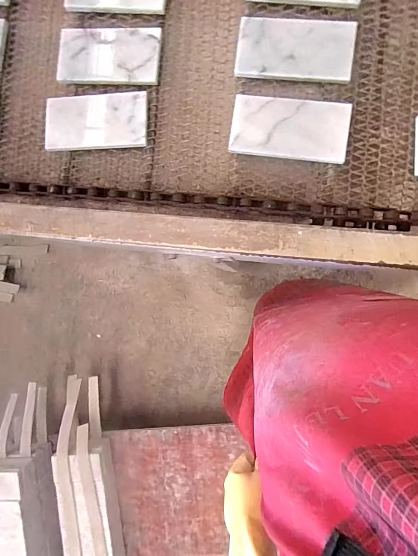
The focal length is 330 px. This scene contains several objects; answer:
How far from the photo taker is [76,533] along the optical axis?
1.041 metres

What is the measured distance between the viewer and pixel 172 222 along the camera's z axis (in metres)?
0.487

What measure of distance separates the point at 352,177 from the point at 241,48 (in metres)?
0.240

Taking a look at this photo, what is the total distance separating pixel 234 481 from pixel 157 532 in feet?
2.817

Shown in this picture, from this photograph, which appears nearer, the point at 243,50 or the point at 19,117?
the point at 243,50

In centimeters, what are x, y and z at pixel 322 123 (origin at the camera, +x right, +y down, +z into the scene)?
(15.3, -20.9, 44.6)

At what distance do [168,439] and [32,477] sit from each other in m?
0.435

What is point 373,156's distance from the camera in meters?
0.459

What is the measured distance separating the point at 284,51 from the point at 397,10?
0.169 metres

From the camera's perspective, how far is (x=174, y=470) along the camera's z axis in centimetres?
108.0

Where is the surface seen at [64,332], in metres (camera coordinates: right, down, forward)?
(-0.628, 0.237, 1.430)

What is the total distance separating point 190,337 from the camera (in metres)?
1.317

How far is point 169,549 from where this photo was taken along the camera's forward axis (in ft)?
3.564

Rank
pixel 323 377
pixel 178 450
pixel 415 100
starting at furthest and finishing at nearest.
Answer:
pixel 178 450, pixel 415 100, pixel 323 377

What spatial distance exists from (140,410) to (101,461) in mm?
289

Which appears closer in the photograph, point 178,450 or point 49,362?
point 178,450

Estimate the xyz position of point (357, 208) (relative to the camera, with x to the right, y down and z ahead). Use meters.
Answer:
(0.204, -0.095, 0.451)

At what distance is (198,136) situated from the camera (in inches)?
19.57

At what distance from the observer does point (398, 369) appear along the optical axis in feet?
0.751

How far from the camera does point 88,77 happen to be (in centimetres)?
49.8

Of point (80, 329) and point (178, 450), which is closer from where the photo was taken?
point (178, 450)

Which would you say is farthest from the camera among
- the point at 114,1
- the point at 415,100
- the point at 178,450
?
the point at 178,450

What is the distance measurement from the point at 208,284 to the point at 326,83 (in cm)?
90.0
